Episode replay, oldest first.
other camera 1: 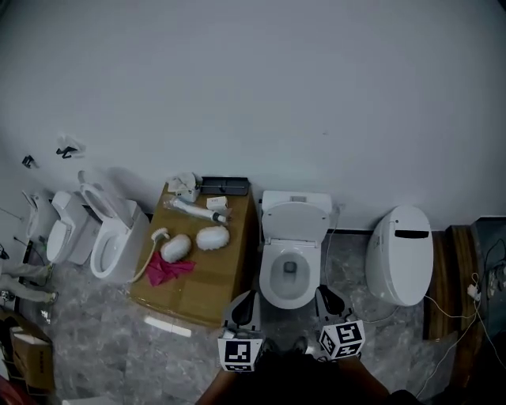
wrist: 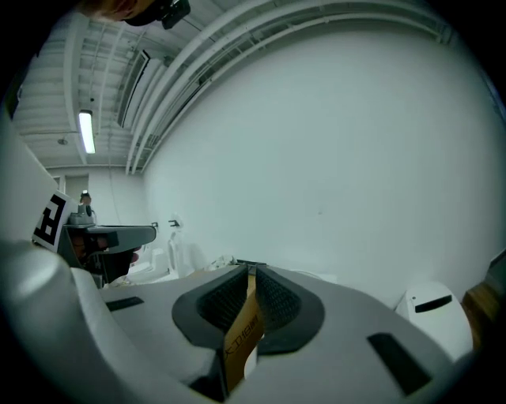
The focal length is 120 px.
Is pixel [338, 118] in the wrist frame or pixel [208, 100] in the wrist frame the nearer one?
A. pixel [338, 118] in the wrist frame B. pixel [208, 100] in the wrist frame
A.
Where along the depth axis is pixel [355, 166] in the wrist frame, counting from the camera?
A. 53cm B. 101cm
A.
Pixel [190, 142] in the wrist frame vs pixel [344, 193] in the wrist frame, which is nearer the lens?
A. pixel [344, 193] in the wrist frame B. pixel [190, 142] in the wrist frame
A.
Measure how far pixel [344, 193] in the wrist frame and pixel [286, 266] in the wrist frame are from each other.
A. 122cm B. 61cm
B.
